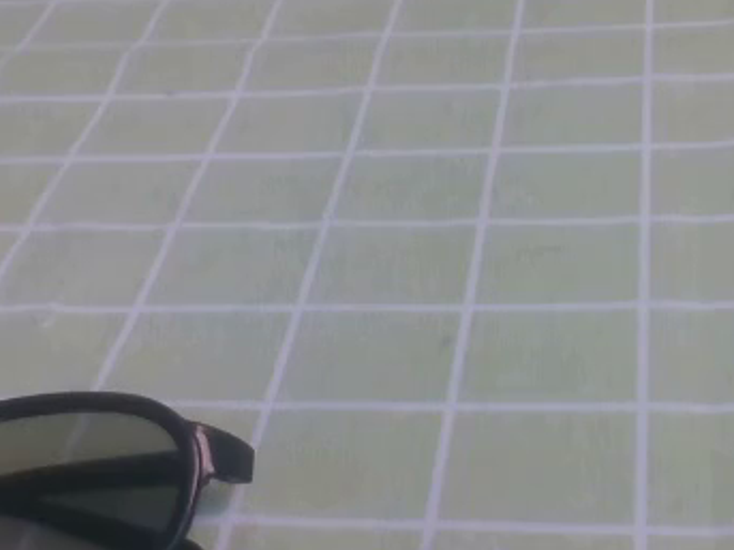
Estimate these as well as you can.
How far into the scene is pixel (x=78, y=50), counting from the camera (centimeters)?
I'd estimate 52.7 cm.
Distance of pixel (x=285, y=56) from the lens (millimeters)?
About 500 mm from the camera.
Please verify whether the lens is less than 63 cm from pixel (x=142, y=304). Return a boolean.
True
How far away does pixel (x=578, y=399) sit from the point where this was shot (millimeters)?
329 mm, roughly.
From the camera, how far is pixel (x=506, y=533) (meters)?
Approximately 0.298 m.
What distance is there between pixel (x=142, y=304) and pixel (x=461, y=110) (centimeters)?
Around 13.3 cm, point to point.
